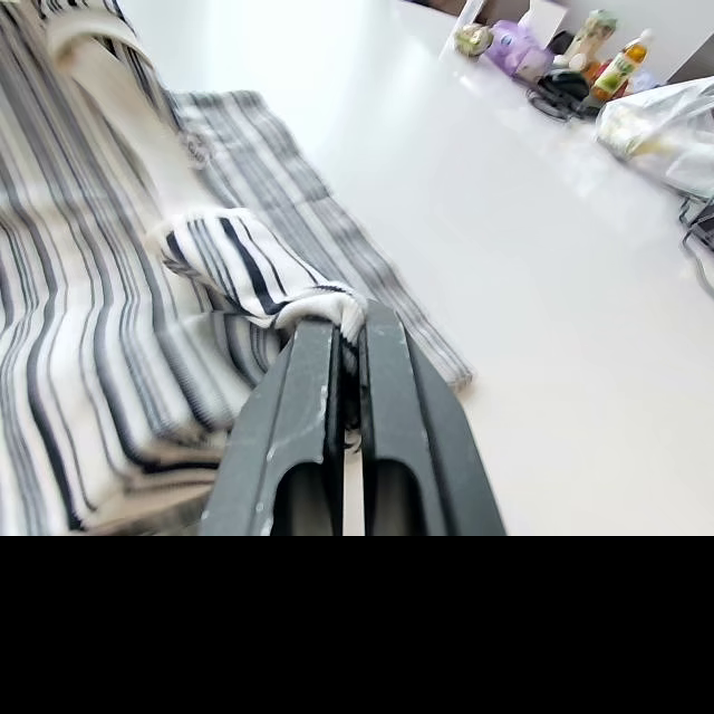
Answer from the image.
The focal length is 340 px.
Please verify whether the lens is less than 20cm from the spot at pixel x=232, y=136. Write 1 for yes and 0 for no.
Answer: 0
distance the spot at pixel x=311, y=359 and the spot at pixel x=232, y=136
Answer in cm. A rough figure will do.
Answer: 28
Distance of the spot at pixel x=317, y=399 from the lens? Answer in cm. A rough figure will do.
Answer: 6
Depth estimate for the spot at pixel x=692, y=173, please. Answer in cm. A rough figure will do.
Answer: 61
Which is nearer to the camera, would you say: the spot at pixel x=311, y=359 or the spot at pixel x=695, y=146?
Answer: spot at pixel x=311, y=359
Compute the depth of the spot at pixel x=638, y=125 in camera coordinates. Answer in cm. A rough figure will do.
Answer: 65
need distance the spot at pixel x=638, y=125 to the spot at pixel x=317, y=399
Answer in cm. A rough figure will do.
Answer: 87
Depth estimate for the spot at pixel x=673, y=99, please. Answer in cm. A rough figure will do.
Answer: 61
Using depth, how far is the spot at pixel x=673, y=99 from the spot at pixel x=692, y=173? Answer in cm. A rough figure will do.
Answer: 14
